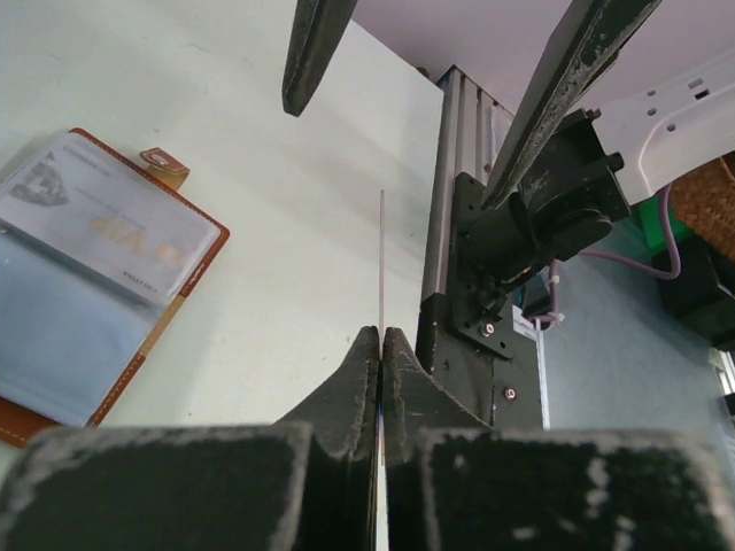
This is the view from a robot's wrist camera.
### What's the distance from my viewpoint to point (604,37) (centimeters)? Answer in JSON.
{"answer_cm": 11.7}

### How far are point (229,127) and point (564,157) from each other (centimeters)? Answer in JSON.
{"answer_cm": 24.9}

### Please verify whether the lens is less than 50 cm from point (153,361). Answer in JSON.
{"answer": true}

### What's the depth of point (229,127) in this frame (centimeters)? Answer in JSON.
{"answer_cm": 36.2}

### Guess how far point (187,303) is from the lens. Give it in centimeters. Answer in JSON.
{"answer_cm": 27.9}

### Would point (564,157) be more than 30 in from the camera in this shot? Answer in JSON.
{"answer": false}

